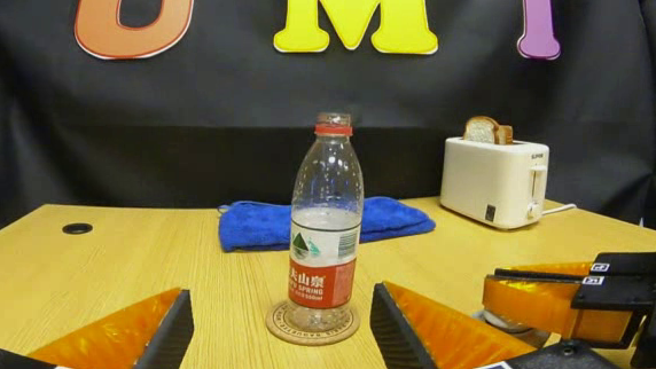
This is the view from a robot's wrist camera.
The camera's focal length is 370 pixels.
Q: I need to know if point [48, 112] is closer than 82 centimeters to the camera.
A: yep
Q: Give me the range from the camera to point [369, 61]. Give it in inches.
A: 26.1 inches
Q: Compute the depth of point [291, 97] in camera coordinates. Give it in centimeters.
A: 65.4 centimeters
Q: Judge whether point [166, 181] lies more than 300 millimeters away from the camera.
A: yep
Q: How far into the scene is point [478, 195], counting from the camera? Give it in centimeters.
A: 61.2 centimeters
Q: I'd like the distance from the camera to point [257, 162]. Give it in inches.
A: 26.7 inches
